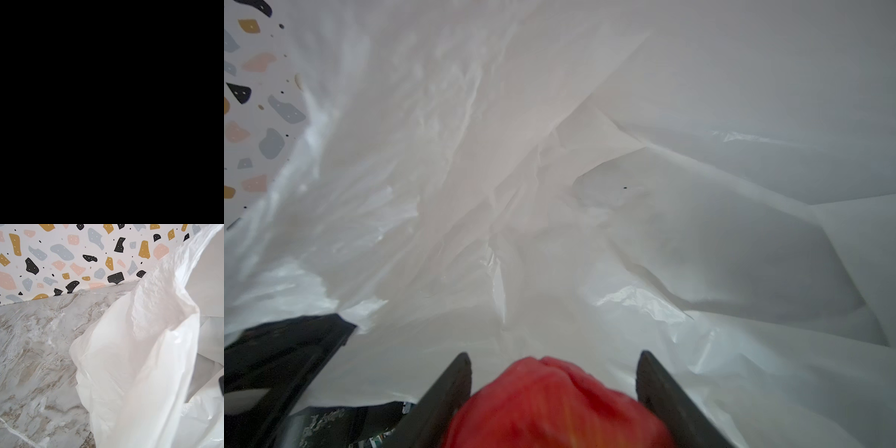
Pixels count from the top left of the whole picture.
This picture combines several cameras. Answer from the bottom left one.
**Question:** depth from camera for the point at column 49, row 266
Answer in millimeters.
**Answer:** Looks like 594 mm.

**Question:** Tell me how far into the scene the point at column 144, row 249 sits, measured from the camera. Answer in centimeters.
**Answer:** Its depth is about 59.9 cm.

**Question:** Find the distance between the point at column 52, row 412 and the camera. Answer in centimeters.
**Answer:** 35.2 cm from the camera.

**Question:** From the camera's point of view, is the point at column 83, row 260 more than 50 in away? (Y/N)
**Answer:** N

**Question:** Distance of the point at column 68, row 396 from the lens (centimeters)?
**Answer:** Looks like 36.9 cm.

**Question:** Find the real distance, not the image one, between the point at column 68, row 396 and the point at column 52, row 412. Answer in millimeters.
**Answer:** Somewhere around 39 mm.

